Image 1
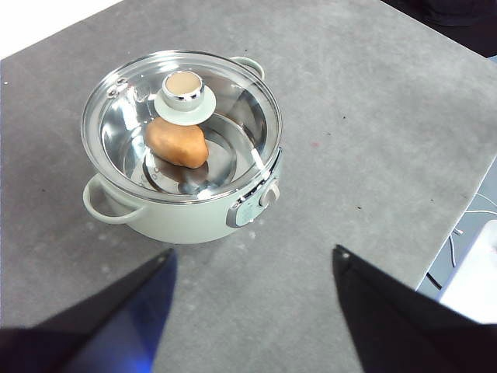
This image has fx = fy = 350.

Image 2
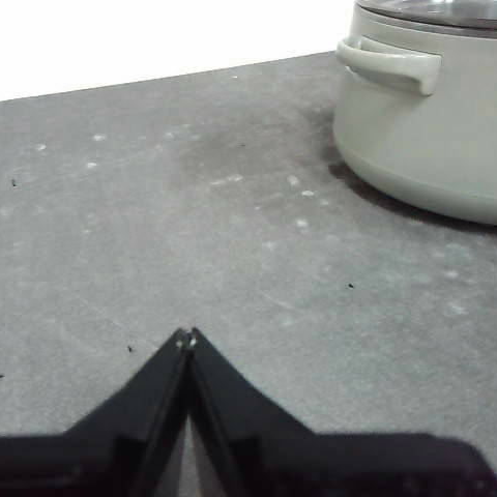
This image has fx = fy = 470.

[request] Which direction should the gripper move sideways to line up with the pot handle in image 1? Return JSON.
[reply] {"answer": "left"}
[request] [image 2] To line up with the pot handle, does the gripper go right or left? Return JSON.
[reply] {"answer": "right"}
